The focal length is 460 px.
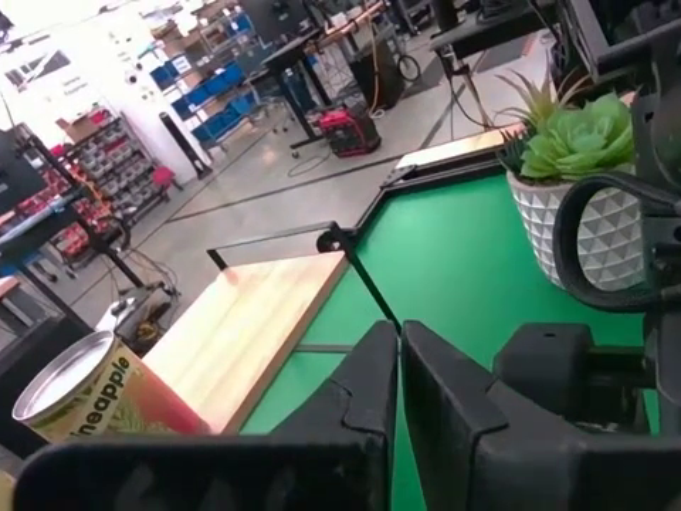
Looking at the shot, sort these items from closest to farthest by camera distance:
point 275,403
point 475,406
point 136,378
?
point 475,406 < point 136,378 < point 275,403

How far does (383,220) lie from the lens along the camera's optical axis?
801mm

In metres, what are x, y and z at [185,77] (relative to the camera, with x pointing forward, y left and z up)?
(5.825, 1.942, 2.229)

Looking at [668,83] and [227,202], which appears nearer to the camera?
[668,83]

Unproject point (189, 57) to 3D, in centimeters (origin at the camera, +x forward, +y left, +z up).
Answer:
(582.9, 189.1, 248.1)

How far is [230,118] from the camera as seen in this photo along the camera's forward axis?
5988mm

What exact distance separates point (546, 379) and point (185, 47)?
256.84 inches

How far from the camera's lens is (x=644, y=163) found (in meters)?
0.181

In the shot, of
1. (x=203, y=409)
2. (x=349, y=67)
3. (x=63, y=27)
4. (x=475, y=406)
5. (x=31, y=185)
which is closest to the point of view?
(x=475, y=406)

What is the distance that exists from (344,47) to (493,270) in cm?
454.1

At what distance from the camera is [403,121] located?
13.179 ft

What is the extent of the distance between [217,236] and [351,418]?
164.68 inches

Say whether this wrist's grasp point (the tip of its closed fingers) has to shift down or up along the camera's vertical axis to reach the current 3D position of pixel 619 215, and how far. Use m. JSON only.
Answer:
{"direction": "up", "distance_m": 0.055}

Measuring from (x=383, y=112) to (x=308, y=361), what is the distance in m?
4.232

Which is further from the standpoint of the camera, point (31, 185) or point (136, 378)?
point (31, 185)

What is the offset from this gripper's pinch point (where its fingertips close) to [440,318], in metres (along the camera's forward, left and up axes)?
(0.418, -0.102, -0.053)

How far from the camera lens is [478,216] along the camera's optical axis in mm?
659

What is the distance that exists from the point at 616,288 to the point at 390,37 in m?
5.017

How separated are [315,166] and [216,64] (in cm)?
259.1

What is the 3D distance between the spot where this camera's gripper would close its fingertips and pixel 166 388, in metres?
0.255

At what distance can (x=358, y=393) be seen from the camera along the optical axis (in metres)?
0.069

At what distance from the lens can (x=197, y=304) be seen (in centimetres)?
52.7

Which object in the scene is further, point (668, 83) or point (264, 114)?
point (264, 114)

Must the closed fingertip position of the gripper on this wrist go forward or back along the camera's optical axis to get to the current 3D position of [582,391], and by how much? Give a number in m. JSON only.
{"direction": "forward", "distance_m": 0.087}

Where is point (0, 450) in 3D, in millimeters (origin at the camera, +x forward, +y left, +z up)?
(2555, 1865, -1072)

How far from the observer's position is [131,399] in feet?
0.938

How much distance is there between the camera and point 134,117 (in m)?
5.603
